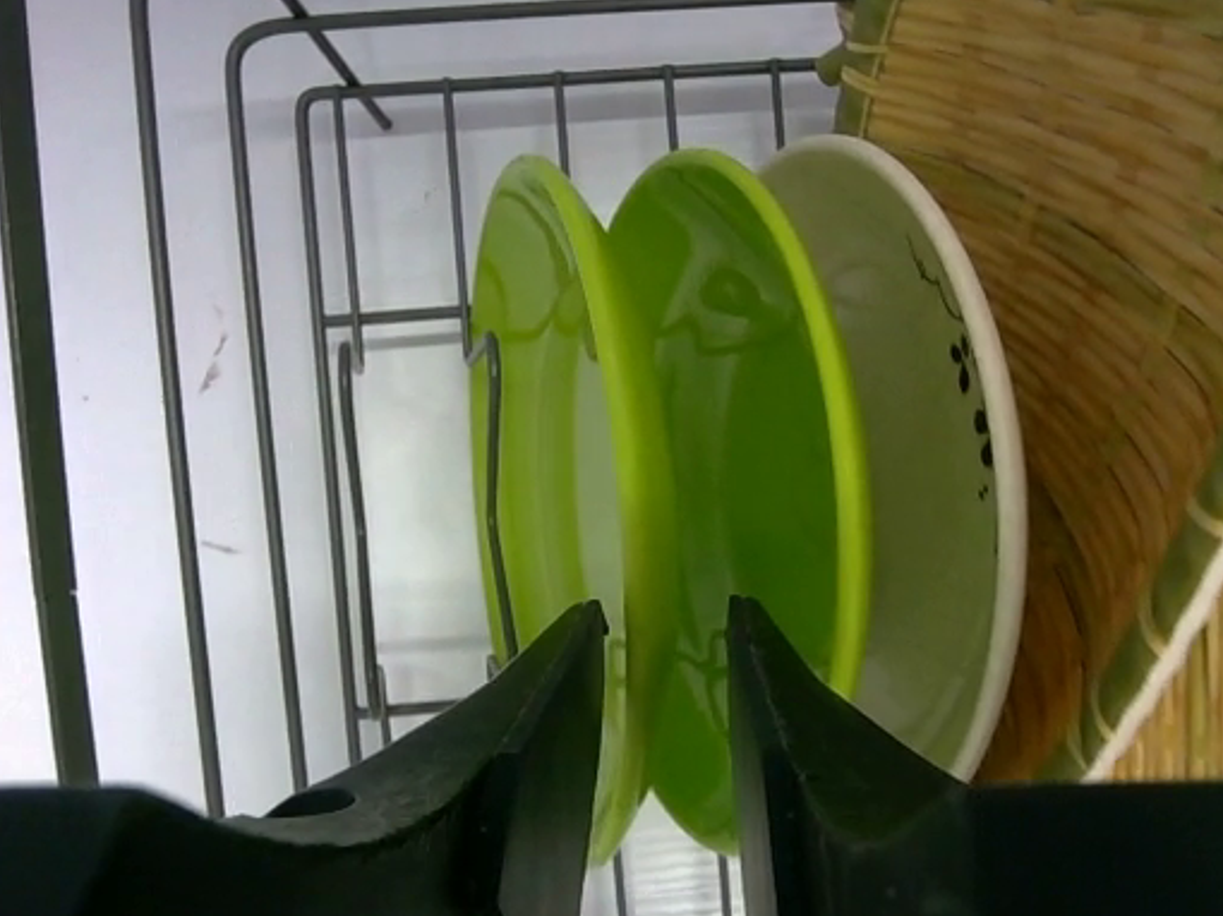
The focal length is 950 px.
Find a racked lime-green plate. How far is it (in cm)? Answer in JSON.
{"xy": [531, 298], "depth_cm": 20.5}
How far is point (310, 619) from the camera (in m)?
0.273
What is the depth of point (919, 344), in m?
0.176
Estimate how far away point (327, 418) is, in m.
0.269
